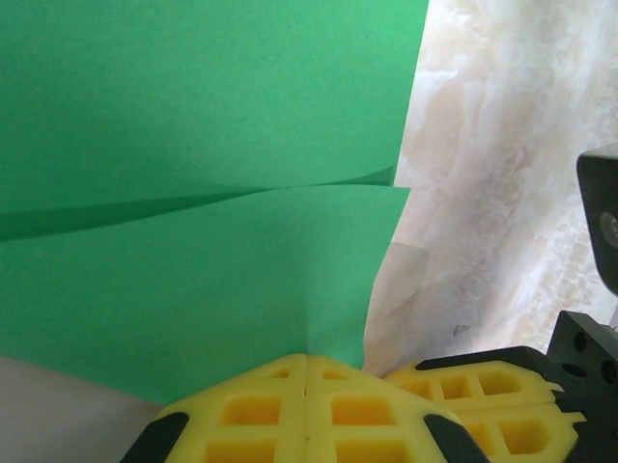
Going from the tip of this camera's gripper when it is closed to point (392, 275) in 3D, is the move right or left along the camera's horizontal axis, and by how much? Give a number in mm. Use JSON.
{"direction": "right", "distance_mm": 25}

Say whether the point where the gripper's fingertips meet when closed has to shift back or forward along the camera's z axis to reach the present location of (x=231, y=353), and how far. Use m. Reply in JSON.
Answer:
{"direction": "back", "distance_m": 0.018}

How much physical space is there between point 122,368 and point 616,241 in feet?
0.39

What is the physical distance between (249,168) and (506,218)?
124mm

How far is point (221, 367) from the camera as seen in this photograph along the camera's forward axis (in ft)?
0.25

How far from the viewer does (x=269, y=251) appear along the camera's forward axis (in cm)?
7.4

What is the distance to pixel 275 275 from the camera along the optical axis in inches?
3.04

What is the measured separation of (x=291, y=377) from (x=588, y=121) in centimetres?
18.6

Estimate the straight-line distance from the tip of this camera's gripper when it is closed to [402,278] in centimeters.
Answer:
4.1

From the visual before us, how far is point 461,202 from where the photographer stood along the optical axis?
0.12 metres

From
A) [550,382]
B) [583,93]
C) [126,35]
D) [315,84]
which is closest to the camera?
[126,35]

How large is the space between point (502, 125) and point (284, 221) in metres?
0.09

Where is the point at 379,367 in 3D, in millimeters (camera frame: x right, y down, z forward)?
(25, 43, 123)

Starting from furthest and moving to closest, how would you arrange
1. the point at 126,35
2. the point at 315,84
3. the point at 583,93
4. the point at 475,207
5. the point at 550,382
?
the point at 583,93
the point at 475,207
the point at 550,382
the point at 315,84
the point at 126,35

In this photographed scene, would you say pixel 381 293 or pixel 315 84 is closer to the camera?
pixel 315 84

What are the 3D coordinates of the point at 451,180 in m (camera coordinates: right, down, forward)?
(0.044, -0.016, 0.113)

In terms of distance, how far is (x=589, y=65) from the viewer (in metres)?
0.15

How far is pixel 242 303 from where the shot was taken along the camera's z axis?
0.242ft

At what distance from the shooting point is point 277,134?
6.6cm

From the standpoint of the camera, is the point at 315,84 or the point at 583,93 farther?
the point at 583,93

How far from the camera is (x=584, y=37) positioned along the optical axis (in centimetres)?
14.1

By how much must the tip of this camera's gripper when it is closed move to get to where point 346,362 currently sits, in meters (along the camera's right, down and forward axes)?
(0.011, 0.002, 0.013)

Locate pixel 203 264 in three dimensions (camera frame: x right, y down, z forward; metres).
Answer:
(-0.017, 0.005, 0.065)

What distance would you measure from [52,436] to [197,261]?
36 mm

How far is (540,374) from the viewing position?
0.314ft

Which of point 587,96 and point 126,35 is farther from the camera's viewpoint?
point 587,96

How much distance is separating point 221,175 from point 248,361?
41 mm
